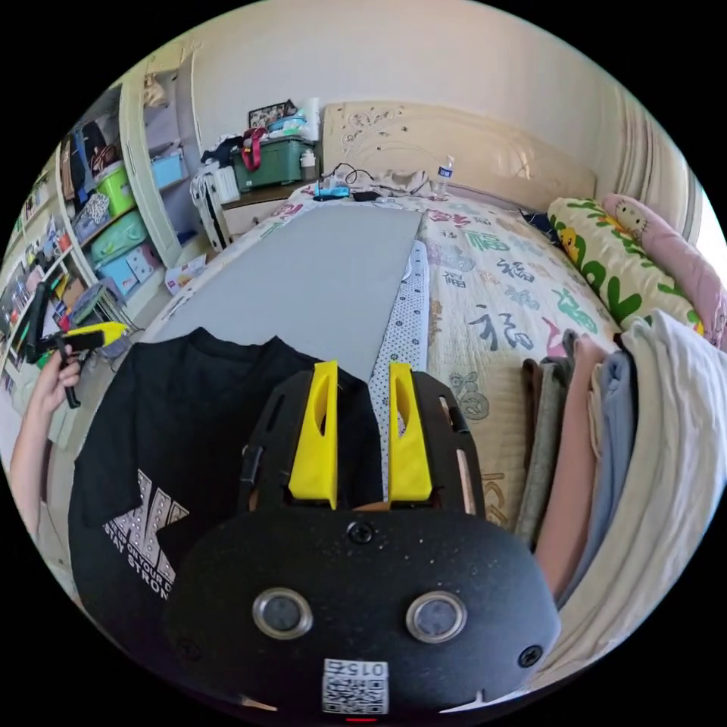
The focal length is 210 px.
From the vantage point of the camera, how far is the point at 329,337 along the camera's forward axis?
31.4 cm

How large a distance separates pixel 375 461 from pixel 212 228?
79.72 inches

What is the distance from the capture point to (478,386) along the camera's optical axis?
26.5cm

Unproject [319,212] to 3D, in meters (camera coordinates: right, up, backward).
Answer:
(-0.184, 0.647, -0.727)

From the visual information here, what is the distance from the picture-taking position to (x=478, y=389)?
26.2cm

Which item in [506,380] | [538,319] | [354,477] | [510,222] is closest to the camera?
[354,477]

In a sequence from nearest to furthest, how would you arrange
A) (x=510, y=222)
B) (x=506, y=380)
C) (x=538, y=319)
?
1. (x=506, y=380)
2. (x=538, y=319)
3. (x=510, y=222)

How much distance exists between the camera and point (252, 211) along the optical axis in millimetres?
1047

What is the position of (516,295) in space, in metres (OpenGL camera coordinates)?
(0.351, 0.174, -0.405)

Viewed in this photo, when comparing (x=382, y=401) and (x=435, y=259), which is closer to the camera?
(x=382, y=401)

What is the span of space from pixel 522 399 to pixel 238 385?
38.6 centimetres

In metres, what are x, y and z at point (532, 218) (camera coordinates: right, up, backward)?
(1.007, 0.913, -0.848)

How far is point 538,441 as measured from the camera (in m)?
0.186

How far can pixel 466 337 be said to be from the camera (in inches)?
12.52

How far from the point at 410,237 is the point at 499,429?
55.7 centimetres

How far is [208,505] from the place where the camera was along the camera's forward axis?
174 millimetres

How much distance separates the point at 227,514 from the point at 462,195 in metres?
1.812

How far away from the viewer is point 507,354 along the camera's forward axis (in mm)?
294

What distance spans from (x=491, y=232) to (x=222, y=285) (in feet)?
3.073

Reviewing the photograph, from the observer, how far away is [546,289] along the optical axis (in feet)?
1.422

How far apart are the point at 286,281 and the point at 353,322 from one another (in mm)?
199

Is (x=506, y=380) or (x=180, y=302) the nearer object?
(x=506, y=380)

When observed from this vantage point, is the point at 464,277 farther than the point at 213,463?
Yes
